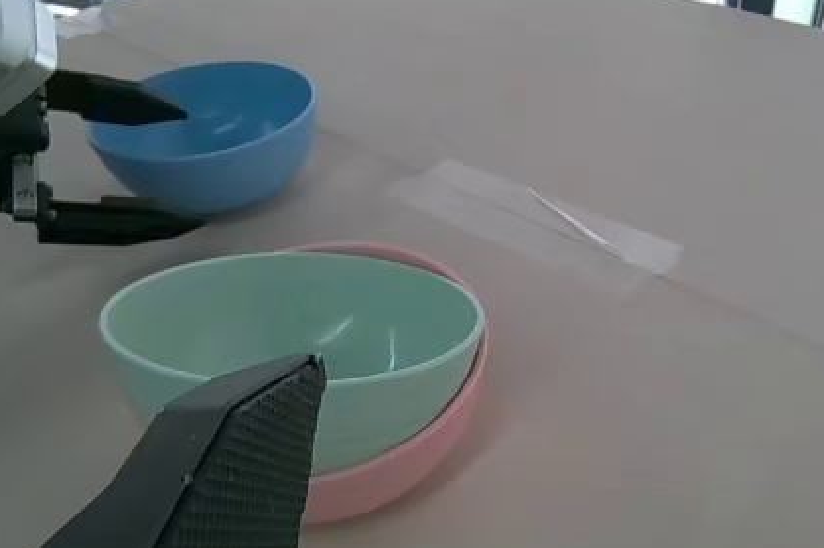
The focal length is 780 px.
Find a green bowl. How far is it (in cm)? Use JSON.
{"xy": [397, 330], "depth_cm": 34.3}
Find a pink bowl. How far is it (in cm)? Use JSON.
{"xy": [343, 493], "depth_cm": 27.2}
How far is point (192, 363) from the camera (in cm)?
32.0
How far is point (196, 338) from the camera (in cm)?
32.4
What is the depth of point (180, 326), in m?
0.318
